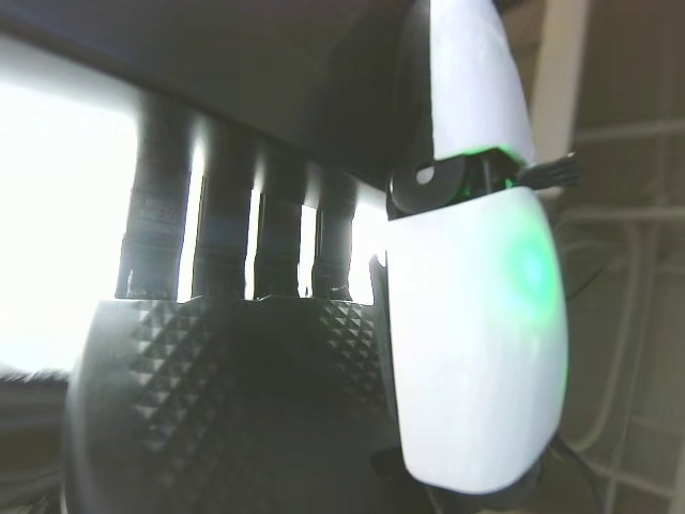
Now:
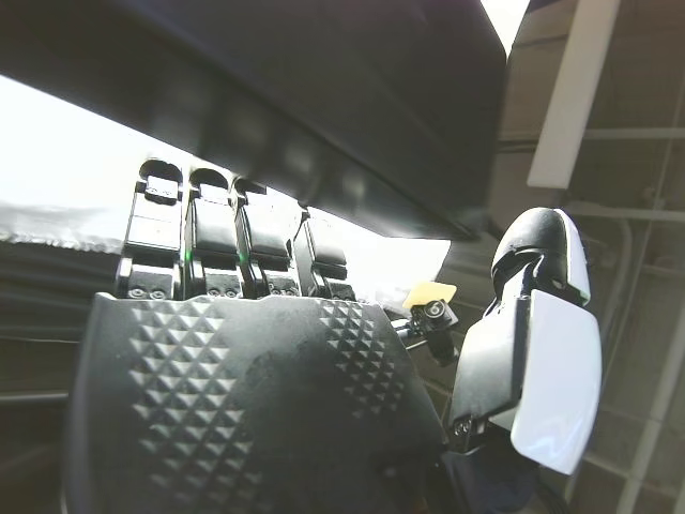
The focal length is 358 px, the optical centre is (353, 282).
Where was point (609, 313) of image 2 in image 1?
[625, 318]
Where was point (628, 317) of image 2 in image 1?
[647, 321]
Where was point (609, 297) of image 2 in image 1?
[623, 301]
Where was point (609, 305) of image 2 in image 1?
[625, 310]
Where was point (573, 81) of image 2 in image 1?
[554, 82]
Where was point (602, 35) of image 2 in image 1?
[578, 32]
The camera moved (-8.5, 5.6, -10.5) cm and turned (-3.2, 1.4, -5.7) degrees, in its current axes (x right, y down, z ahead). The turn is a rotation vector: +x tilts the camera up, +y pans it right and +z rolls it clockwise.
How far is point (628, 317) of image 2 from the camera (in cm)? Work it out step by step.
Same point in image 1: (647, 321)
Lens distortion: too large to triangulate
Depth: about 198.8 cm
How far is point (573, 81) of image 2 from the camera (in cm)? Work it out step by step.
Same point in image 1: (554, 82)
Lens distortion: small
Corrected for the turn = (554, 82) rotated by (3.2, -1.4, 5.7) degrees = (569, 79)
Shift in x = 569 - 573 = -4 px, too small to triangulate
Depth: about 188.4 cm
